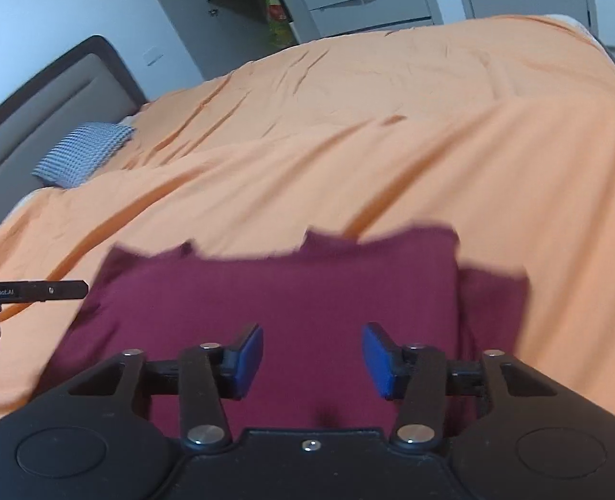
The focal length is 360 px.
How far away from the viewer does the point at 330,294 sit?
0.26 metres

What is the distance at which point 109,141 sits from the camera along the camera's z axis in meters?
1.40

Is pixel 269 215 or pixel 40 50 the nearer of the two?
pixel 269 215

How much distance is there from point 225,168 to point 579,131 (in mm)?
407

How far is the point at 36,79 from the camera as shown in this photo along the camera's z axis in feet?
4.41

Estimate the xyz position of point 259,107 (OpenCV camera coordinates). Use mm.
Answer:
(-140, -410, 980)

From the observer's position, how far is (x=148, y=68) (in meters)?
2.11

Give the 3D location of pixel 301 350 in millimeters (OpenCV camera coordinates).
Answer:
(-5, 69, 240)

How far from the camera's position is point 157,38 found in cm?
210.8

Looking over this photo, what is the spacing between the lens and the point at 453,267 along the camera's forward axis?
0.21m

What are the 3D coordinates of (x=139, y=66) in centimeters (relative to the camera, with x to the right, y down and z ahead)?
(-115.7, -125.6, 205.4)

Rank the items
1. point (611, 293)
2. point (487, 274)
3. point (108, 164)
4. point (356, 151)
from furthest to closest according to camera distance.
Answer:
point (108, 164), point (356, 151), point (487, 274), point (611, 293)

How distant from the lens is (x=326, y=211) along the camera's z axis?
12.75 inches

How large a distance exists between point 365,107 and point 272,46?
105.07 inches

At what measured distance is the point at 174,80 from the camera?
228.7 centimetres

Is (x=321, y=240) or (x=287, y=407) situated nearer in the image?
(x=287, y=407)

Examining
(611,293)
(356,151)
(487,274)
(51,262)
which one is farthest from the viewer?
(51,262)

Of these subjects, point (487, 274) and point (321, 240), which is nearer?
point (487, 274)

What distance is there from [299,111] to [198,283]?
0.64 meters

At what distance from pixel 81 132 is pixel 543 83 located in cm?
182.0

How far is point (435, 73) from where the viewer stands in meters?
0.72

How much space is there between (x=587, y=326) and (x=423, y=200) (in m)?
0.16

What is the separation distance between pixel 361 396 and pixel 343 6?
2523 millimetres
